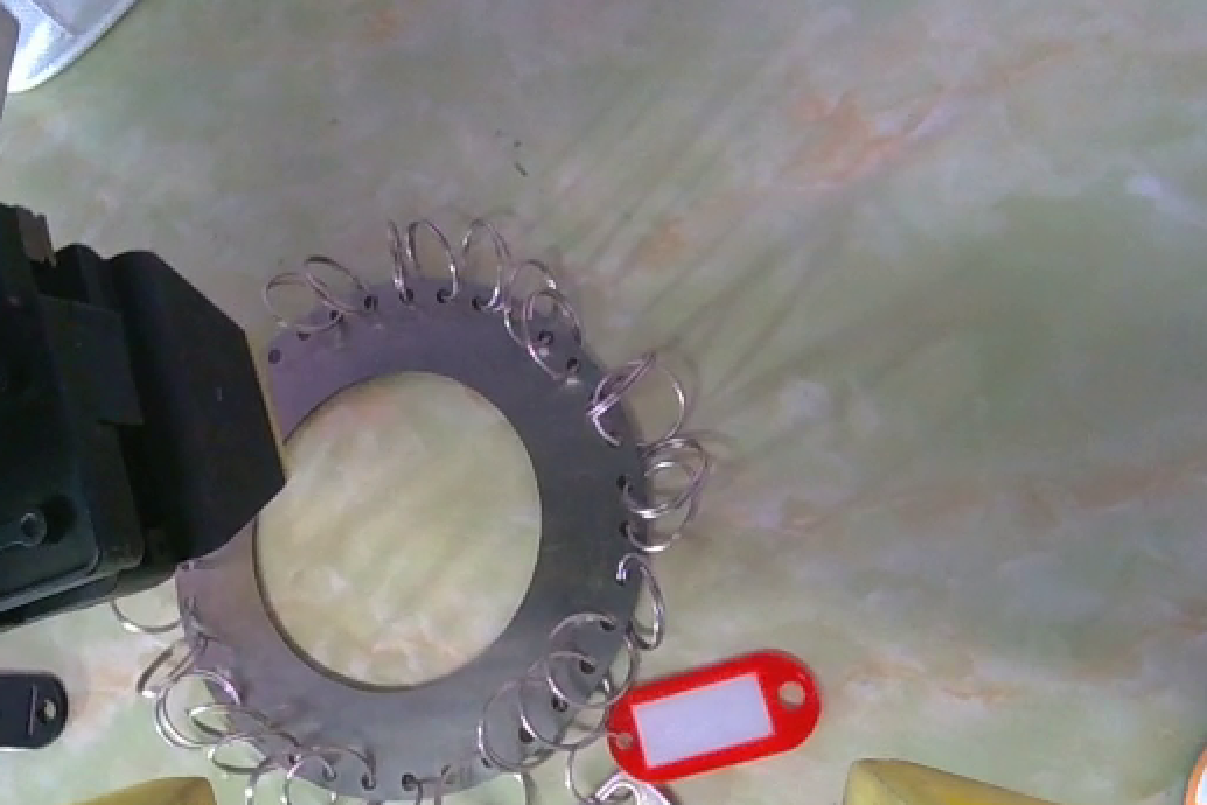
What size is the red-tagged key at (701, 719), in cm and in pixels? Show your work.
Actual span ≈ 4.9 cm
Edges: (611, 742), (817, 690)
Span in pixels = √((817 - 611)² + (742 - 690)²) = 212 px
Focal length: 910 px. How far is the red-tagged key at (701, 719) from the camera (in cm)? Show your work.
Distance = focal length × actual span / span in pixels = 910 × 4.9 / 212 = 21.0 cm
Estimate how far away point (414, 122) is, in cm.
27.1
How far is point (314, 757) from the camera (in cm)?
24.1
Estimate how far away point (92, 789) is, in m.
0.264
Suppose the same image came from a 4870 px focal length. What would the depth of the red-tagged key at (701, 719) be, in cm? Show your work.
Distance = focal length × actual span / span in pixels = 4870 × 4.9 / 212 = 112.6 cm
